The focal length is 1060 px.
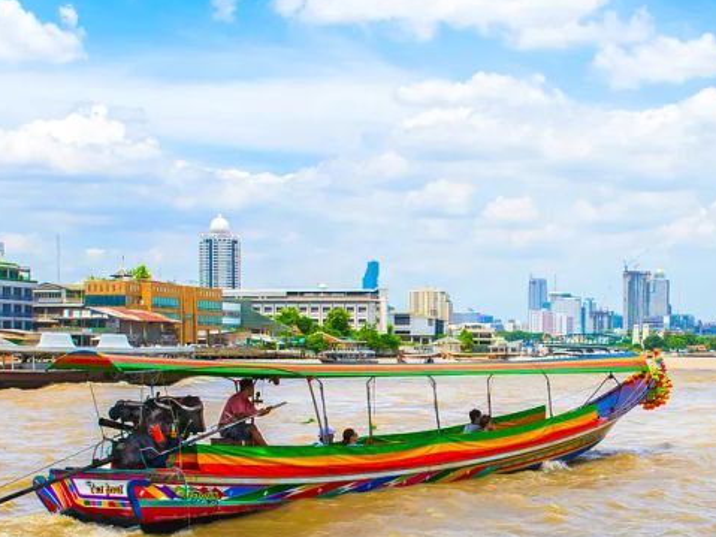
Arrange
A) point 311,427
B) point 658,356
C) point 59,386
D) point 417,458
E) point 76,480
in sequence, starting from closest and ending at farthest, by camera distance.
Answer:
point 76,480 → point 417,458 → point 658,356 → point 311,427 → point 59,386

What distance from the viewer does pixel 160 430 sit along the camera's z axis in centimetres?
1233

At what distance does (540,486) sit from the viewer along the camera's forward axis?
16308 mm

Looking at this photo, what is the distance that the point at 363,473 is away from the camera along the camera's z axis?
46.2ft

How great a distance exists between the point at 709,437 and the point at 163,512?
16.4 metres

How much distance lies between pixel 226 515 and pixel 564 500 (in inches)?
204

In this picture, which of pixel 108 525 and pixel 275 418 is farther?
pixel 275 418

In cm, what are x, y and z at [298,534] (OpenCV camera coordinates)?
(-71, 316, 1261)

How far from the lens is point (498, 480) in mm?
16495

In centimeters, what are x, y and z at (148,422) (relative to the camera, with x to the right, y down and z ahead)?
(-244, 180, 1232)

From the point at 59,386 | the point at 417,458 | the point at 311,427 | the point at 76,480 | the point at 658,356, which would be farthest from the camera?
the point at 59,386

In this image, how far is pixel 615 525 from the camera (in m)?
13.7

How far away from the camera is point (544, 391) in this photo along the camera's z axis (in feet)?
172

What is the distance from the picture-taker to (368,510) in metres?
13.8

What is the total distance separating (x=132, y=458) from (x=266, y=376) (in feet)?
7.64

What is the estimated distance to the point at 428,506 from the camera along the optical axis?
1432 centimetres

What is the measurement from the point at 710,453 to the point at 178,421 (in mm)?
12761

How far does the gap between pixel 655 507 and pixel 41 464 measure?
10.6 m

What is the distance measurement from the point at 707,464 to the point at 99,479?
12219mm

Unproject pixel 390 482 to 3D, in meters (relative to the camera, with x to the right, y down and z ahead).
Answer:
(0.45, 2.92, 14.59)

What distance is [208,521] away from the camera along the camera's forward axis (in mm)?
12705

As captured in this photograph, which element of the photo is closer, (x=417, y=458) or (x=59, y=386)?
(x=417, y=458)

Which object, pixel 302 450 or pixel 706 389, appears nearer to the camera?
pixel 302 450
